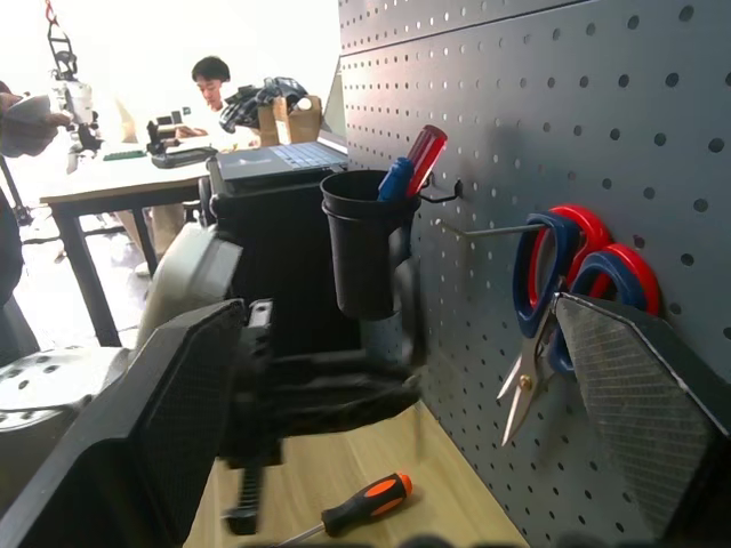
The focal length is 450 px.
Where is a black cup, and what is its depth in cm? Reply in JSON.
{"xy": [366, 241], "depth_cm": 34.9}
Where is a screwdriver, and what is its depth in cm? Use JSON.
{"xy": [342, 516], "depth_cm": 38.0}
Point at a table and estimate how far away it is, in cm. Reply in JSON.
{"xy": [456, 509], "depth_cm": 39.2}
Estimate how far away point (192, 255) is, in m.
0.171
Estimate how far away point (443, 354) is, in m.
0.444
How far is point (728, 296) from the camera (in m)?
0.179
